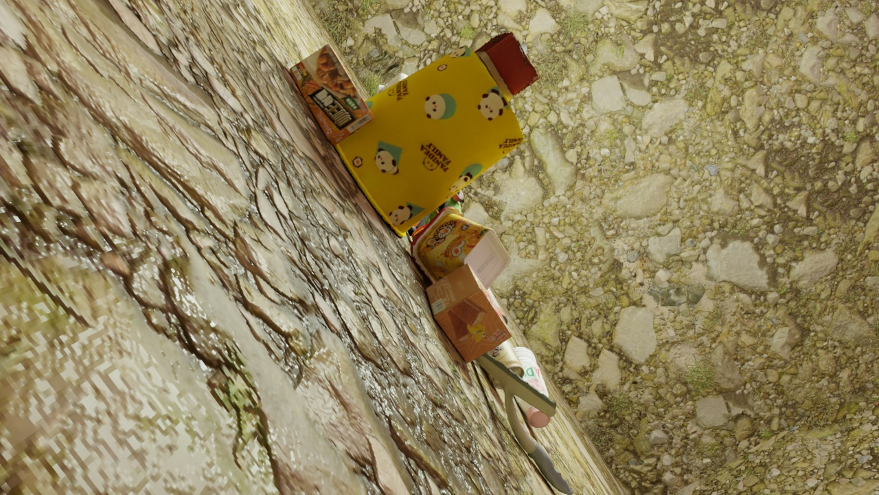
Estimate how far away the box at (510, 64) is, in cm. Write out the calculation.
Opposite edges: (491, 39), (526, 87)
True size: about 9.7 cm
Size in the image = sqrt((526 - 491)^2 + (87 - 39)^2) = 59 px
Focal length: about 630 px
Distance from the camera = focal length * true size / size in the image = 630 * 9.7 / 59 = 103.6 cm
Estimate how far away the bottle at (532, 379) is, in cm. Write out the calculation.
Opposite edges: (528, 348), (536, 428)
True size: about 15.4 cm
Size in the image = sqrt((536 - 528)^2 + (428 - 348)^2) = 80 px
Distance from the camera = focal length * true size / size in the image = 630 * 15.4 / 80 = 121.3 cm
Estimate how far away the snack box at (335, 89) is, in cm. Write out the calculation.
Opposite edges: (308, 57), (353, 132)
True size: about 13.3 cm
Size in the image = sqrt((353 - 308)^2 + (132 - 57)^2) = 87 px
Distance from the camera = focal length * true size / size in the image = 630 * 13.3 / 87 = 96.3 cm
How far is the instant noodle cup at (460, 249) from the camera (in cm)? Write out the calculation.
Opposite edges: (433, 217), (489, 287)
True size: about 14.4 cm
Size in the image = sqrt((489 - 433)^2 + (287 - 217)^2) = 90 px
Distance from the camera = focal length * true size / size in the image = 630 * 14.4 / 90 = 100.8 cm
